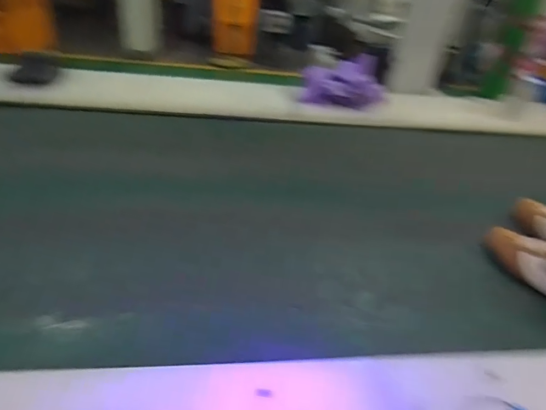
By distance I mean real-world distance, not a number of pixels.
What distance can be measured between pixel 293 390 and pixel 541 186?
1.014 m

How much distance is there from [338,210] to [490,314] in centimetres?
35.9

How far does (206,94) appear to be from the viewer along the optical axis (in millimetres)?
1344

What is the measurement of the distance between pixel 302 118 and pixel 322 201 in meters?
0.486

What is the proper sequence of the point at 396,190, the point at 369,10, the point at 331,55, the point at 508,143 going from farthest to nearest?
1. the point at 331,55
2. the point at 369,10
3. the point at 508,143
4. the point at 396,190

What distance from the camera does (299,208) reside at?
0.911 metres

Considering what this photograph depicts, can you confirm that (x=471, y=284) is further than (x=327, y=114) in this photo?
No

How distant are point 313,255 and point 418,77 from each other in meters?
0.922

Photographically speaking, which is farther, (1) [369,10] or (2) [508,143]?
(1) [369,10]

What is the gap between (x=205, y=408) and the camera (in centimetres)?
43.8

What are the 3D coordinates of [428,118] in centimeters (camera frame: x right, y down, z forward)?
(52.1, -28.8, 130.3)

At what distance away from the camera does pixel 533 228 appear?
82.0 centimetres

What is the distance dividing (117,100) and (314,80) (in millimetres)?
644

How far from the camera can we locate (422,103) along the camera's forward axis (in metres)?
1.349

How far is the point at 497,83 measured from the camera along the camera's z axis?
1851 mm

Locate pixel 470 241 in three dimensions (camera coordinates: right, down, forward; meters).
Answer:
(0.392, 0.072, 0.772)

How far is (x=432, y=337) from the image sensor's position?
70.8 cm

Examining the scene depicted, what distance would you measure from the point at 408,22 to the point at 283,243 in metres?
1.060

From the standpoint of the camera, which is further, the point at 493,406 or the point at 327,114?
the point at 327,114

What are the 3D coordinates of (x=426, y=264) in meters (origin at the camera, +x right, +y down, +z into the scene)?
(0.303, 0.117, 0.773)

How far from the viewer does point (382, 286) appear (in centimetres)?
79.3

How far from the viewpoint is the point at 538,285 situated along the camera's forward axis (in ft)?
2.310

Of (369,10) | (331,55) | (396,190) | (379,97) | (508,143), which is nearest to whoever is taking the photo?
(396,190)
